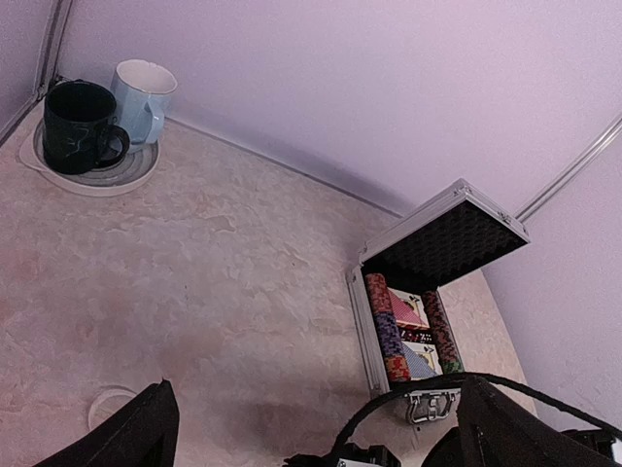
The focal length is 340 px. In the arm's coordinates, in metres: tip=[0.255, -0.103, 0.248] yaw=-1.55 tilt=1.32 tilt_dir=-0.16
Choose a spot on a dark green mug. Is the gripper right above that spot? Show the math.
Dark green mug: at (79, 112)
Spot straight below the gripper: (159, 461)
Offset right in the image ≈ -0.228 m
Offset up in the image ≈ 0.325 m
Image right, in the arm's axes = (cos(yaw), sin(yaw)) = (cos(-1.55), sin(-1.55)) = (0.021, -1.000)
Image up, in the arm's axes = (-sin(yaw), cos(yaw)) = (1.000, 0.021)
Move = offset right × image right + offset up × image up = -0.228 × (0.021, -1.000) + 0.325 × (1.000, 0.021) = (0.320, 0.235) m
New position = tip + move = (0.255, -0.103) + (0.320, 0.235) = (0.575, 0.132) m
Length of the move = √(0.320² + 0.235²) = 0.397 m
Lined up (within 0.02 m)? 0.397 ≥ 0.02, so no
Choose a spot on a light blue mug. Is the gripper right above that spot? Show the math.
Light blue mug: at (143, 87)
Spot straight below the gripper: (159, 461)
Offset right in the image ≈ -0.163 m
Offset up in the image ≈ 0.360 m
Image right, in the arm's axes = (cos(yaw), sin(yaw)) = (cos(-1.55), sin(-1.55)) = (0.021, -1.000)
Image up, in the arm's axes = (-sin(yaw), cos(yaw)) = (1.000, 0.021)
Move = offset right × image right + offset up × image up = -0.163 × (0.021, -1.000) + 0.360 × (1.000, 0.021) = (0.357, 0.171) m
New position = tip + move = (0.255, -0.103) + (0.357, 0.171) = (0.612, 0.068) m
Length of the move = √(0.357² + 0.171²) = 0.396 m
Lined up (within 0.02 m)? 0.396 ≥ 0.02, so no
